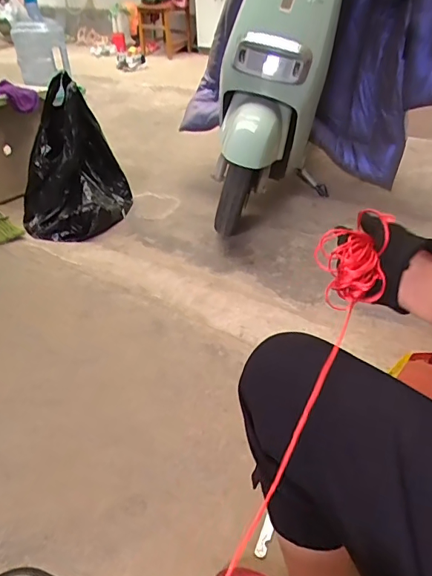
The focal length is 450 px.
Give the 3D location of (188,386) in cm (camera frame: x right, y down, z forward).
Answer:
(-6.6, 23.8, 110.1)

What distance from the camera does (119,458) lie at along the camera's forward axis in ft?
3.081

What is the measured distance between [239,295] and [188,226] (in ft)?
1.625

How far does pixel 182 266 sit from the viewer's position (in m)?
1.561

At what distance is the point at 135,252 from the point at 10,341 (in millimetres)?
553

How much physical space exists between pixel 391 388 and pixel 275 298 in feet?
3.130

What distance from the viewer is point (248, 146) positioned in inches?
59.18

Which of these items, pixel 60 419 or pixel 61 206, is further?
pixel 61 206

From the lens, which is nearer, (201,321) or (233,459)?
(233,459)

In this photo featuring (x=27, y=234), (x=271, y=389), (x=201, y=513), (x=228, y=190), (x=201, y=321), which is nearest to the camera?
(x=271, y=389)

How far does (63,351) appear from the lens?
1183mm

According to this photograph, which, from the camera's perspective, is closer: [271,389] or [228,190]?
[271,389]

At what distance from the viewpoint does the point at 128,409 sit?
3.310 ft

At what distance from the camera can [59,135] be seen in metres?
1.706

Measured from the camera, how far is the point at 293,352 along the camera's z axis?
533 mm

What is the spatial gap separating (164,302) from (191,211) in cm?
58.5

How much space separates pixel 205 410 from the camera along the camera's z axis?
3.346 ft

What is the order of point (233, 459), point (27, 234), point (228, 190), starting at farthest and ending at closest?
point (27, 234)
point (228, 190)
point (233, 459)

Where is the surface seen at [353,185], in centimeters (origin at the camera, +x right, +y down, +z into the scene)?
(54.8, -41.0, 181.2)

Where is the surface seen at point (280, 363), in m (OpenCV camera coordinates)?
(0.075, 0.088, 0.531)

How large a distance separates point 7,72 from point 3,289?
1.373m

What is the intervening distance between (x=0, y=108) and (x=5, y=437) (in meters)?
1.393

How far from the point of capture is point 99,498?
2.955 ft
